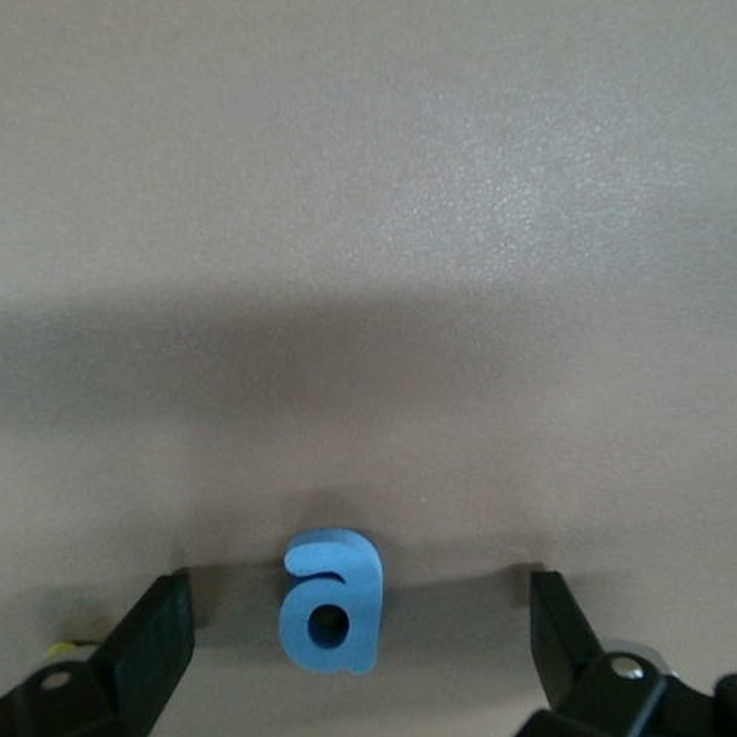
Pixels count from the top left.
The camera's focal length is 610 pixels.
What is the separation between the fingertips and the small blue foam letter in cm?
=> Approximately 1.8 cm.
